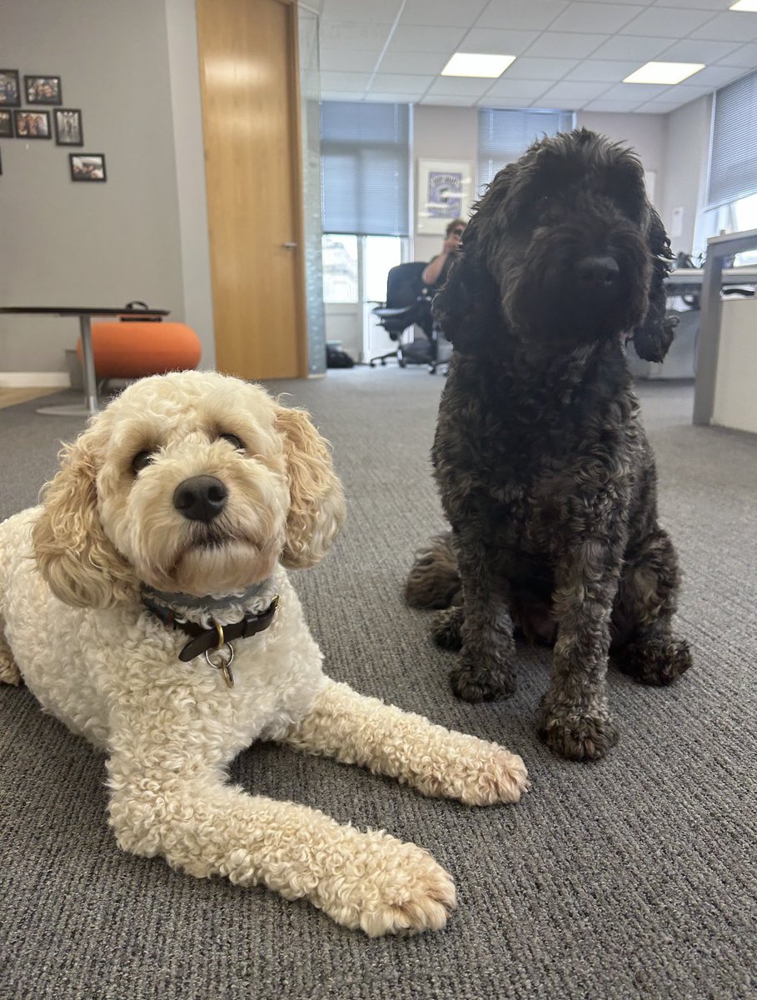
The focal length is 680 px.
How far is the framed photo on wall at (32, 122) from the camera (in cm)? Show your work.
Edges: (13, 124), (51, 124)
Physical span ≈ 32.9 cm
Apparent span = 51 − 13 = 38 px
Distance = focal length × physical span / apparent span = 680 × 32.9 / 38 = 588.7 cm
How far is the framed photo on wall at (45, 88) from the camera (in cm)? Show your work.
Edges: (24, 90), (62, 90)
Physical span ≈ 33.0 cm
Apparent span = 62 − 24 = 38 px
Distance = focal length × physical span / apparent span = 680 × 33.0 / 38 = 590.5 cm
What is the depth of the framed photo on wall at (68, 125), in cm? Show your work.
Edges: (68, 108), (69, 147)
Physical span ≈ 34.3 cm
Apparent span = √((69 − 68)² + (147 − 108)²) = 39 px
Distance = focal length × physical span / apparent span = 680 × 34.3 / 39 = 598.1 cm
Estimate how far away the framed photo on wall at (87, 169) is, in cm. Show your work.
Edges: (69, 168), (106, 168)
Physical span ≈ 33.4 cm
Apparent span = 106 − 69 = 37 px
Distance = focal length × physical span / apparent span = 680 × 33.4 / 37 = 613.8 cm
